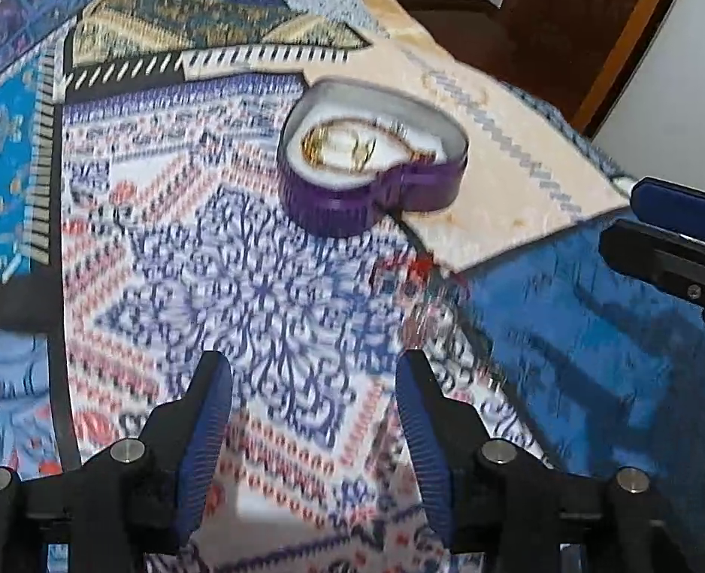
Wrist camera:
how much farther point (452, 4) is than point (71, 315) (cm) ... 166
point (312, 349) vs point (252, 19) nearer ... point (312, 349)
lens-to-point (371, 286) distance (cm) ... 21
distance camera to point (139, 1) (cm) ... 29
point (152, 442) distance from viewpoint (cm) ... 8
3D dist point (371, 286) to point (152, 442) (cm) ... 14
